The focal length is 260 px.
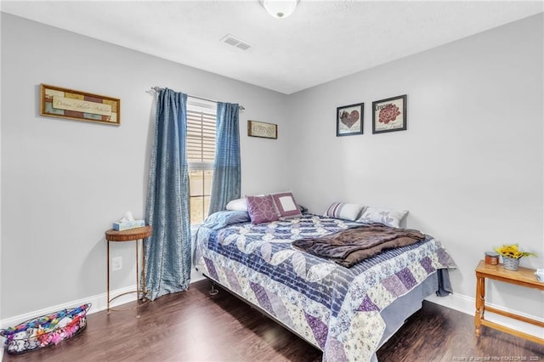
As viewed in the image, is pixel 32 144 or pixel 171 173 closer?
pixel 32 144

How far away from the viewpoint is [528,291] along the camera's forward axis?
82.7 inches

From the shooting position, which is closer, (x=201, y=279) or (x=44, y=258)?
(x=44, y=258)

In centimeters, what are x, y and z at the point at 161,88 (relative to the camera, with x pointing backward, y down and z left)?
(-280, -99, 118)

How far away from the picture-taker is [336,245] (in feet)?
6.59

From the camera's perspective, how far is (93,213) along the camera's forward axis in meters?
2.45

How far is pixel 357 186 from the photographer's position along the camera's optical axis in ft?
10.8

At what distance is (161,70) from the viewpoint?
9.37 ft

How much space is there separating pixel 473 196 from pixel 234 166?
8.47 ft

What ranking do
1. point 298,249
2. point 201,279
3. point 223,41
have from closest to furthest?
1. point 298,249
2. point 223,41
3. point 201,279

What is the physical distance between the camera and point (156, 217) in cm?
277

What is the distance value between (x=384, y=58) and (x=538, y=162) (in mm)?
1682

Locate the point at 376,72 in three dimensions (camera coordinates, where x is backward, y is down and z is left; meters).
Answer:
(-3.07, -1.28, -1.23)

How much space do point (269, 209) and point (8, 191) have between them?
2.33 meters

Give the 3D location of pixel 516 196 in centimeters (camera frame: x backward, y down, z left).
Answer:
(-216, 13, -203)

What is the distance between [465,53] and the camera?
7.93 ft

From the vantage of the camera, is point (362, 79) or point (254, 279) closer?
point (254, 279)

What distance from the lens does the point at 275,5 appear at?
184 cm

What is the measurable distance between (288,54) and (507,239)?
2641 mm

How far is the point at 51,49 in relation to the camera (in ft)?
7.36

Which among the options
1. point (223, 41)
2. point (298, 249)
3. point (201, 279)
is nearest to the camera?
point (298, 249)

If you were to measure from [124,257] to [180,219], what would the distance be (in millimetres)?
638

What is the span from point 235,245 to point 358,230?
116 centimetres
